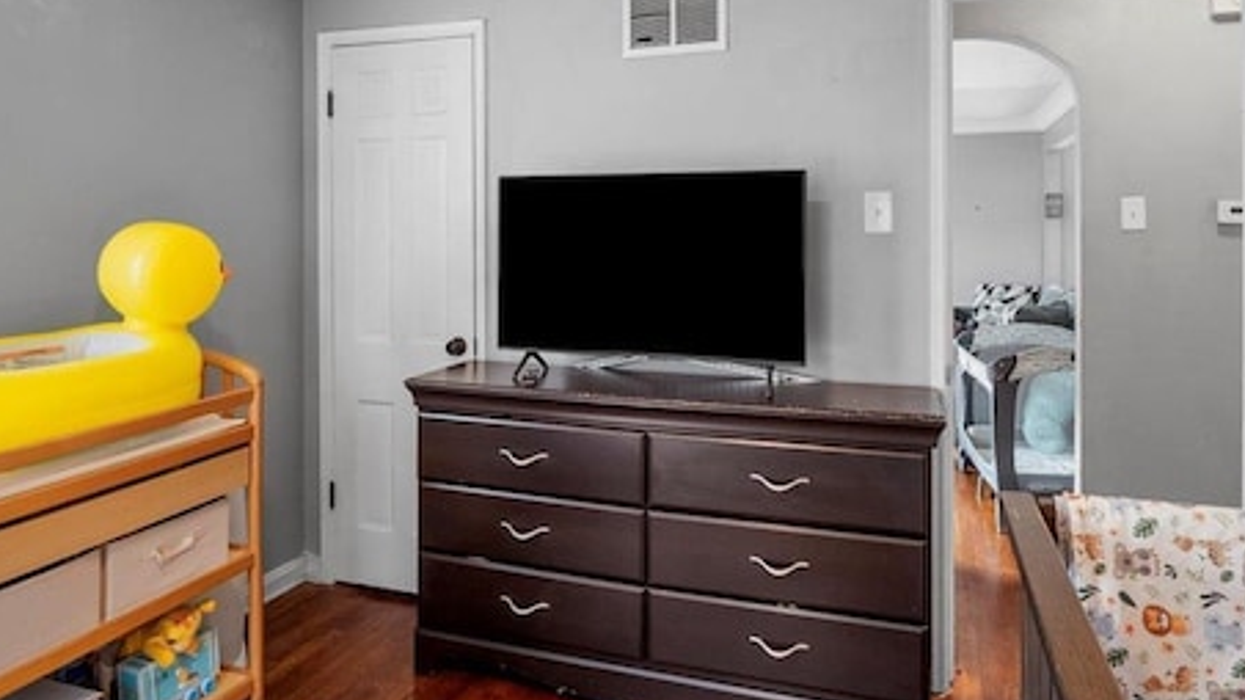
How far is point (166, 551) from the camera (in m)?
2.117
